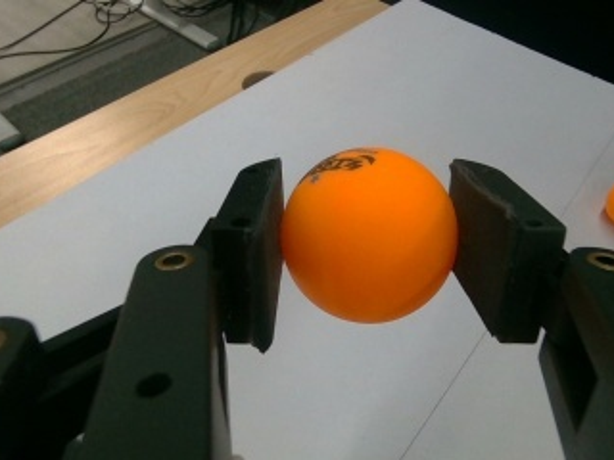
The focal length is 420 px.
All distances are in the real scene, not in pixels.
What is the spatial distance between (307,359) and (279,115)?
231 mm

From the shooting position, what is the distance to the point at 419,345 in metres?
0.253

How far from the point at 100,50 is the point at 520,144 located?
5.661 ft

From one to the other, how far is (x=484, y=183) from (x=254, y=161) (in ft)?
0.892

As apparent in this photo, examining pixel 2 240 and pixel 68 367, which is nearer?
pixel 68 367

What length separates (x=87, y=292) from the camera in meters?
0.274

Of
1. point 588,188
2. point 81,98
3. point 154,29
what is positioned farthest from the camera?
point 154,29

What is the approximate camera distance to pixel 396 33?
48.2cm

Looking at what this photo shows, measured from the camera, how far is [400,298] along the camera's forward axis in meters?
0.098

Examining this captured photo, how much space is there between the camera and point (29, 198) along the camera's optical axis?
0.352 metres

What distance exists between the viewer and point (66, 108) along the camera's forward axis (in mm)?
1423

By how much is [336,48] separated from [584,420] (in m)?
0.462

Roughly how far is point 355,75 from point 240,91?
0.401 feet

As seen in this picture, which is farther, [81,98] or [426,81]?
[81,98]

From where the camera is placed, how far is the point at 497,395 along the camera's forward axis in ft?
0.771

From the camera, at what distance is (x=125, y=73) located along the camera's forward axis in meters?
1.557

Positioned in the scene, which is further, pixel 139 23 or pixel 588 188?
pixel 139 23

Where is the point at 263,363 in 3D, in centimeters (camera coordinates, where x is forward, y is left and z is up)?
(24.6, 2.5, -7.8)

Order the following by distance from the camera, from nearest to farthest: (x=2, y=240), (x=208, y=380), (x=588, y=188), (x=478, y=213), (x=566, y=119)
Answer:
(x=208, y=380), (x=478, y=213), (x=2, y=240), (x=588, y=188), (x=566, y=119)

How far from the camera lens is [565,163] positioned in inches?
14.03

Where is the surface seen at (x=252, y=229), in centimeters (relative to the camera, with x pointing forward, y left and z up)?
(8.3, 1.1, 0.0)

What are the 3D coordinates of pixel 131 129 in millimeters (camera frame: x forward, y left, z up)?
(404, 165, 95)

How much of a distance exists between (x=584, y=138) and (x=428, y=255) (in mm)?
380
